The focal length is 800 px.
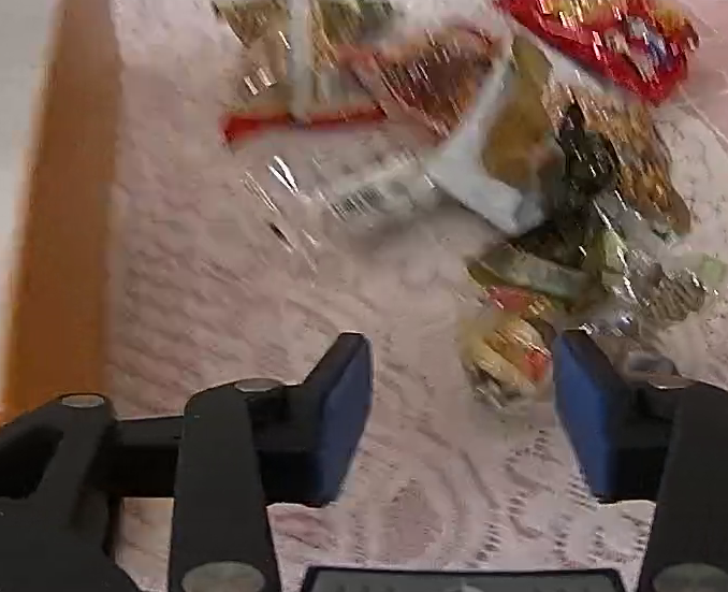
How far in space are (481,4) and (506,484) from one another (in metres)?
0.32

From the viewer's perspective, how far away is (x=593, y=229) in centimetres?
31.8

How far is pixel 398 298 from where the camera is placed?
0.34 metres

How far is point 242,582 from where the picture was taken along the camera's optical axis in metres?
0.07

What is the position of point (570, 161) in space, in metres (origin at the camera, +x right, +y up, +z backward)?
(0.086, 0.055, -0.324)

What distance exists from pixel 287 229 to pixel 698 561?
307mm

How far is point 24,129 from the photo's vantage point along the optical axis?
0.39m

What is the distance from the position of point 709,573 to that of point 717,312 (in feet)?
1.02

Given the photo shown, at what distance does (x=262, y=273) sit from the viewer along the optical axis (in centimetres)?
34.6

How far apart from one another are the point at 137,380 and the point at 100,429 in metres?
0.23

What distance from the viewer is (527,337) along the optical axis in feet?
0.95

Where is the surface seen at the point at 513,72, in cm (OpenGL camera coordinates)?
(7.3, 10.8, -37.5)

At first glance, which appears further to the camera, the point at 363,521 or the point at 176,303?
the point at 176,303

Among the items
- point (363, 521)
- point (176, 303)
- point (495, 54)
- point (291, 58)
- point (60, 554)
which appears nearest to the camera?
point (60, 554)

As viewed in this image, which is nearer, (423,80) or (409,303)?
(409,303)

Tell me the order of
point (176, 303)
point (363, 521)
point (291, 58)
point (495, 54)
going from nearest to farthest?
point (363, 521)
point (176, 303)
point (291, 58)
point (495, 54)

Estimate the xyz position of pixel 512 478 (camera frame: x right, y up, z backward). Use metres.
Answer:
(0.054, -0.070, -0.295)

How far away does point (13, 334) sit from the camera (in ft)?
0.61

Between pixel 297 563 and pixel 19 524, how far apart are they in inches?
8.34

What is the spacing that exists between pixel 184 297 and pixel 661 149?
25.0 centimetres

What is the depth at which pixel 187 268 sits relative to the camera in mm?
346

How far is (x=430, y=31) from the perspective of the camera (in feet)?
1.50
